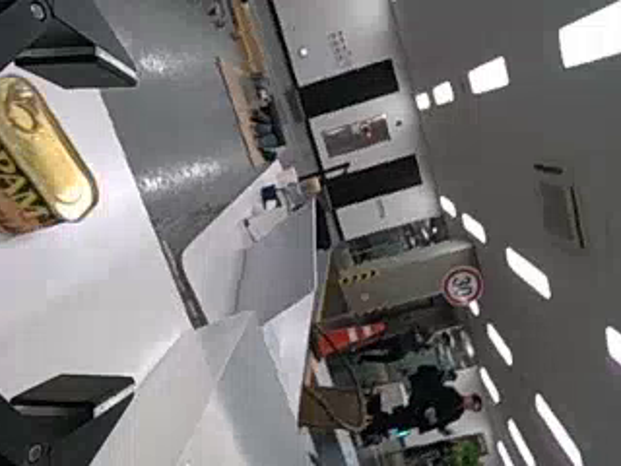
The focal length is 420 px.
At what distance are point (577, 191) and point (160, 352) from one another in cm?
392.3

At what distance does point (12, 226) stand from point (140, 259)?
0.168m

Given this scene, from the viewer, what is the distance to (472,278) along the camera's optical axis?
15.929ft

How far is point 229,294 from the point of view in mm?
980

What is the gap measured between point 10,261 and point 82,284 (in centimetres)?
6.8

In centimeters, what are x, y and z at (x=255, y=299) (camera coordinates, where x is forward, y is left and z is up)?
(93.2, 12.0, -14.7)

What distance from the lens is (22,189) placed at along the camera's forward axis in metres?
0.286

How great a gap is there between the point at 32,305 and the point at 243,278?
756 mm

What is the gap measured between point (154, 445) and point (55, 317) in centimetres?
12.7

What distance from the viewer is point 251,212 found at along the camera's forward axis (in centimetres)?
131.1

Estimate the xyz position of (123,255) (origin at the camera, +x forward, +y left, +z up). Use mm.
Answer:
(436, 189, -23)

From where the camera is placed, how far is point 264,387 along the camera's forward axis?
50.5 centimetres

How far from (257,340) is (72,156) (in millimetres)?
270

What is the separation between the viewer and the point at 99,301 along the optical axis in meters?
0.385

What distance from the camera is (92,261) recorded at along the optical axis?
0.390 m

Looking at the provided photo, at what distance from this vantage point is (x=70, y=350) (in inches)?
13.27

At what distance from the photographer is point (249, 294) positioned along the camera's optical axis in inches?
38.41

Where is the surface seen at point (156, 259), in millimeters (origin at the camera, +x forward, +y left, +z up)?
(496, 178, -30)
